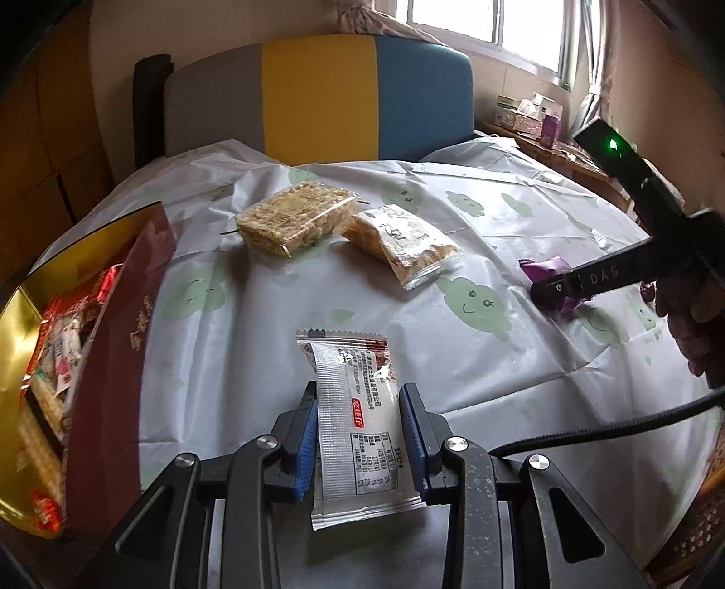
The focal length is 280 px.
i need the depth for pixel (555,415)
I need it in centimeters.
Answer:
12.4 centimeters.
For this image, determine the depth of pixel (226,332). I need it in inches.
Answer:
6.5 inches.
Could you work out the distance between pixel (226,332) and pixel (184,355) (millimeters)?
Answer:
32 millimeters.
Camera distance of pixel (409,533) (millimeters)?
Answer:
89 millimeters.
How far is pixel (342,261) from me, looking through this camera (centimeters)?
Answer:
20.9 centimeters.
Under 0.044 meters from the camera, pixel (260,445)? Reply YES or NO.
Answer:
NO.
